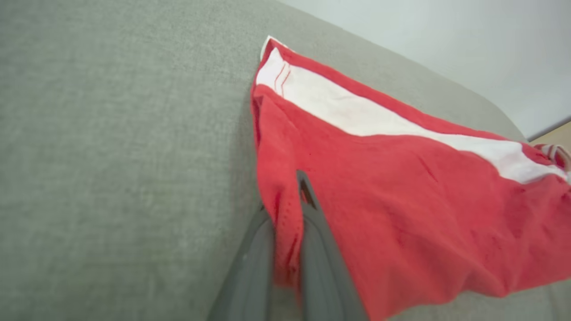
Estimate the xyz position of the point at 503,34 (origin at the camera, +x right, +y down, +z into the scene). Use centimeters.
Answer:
(52.9, -32.3, 48.8)

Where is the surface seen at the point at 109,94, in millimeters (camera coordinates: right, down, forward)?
(-84, -35, 100)

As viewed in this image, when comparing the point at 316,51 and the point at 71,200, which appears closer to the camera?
the point at 71,200

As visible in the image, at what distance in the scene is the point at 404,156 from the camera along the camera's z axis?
150 mm

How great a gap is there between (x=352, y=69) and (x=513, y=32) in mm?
604

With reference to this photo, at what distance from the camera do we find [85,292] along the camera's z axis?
0.220 ft

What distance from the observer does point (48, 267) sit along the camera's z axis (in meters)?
0.066

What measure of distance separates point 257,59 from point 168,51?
0.059 meters

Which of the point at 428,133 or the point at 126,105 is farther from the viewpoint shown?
the point at 428,133

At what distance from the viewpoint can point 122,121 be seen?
0.097 meters

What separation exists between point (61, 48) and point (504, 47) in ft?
2.718

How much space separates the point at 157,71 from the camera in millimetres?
117

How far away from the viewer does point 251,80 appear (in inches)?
5.60

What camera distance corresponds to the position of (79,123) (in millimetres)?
89

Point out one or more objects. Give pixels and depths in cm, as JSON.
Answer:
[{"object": "garment", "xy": [401, 187], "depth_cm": 13.6}]

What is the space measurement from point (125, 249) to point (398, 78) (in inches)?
11.69

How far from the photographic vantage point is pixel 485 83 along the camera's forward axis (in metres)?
0.613

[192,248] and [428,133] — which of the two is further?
[428,133]
